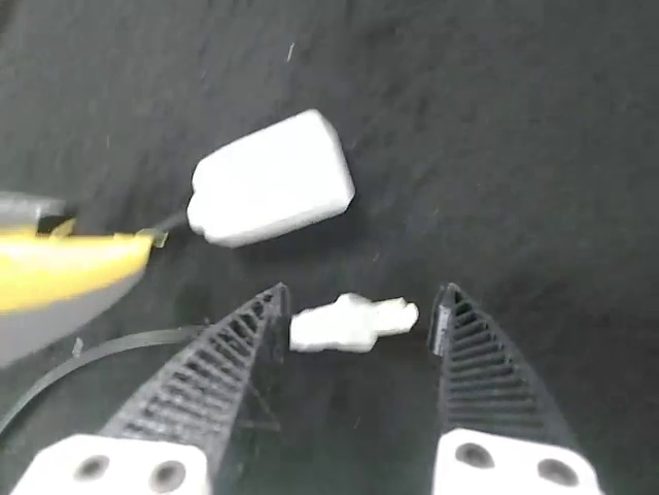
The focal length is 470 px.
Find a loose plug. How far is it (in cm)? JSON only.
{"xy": [355, 323], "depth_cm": 14.8}
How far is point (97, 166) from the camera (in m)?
0.192
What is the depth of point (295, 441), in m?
0.155
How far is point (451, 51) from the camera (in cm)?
16.4
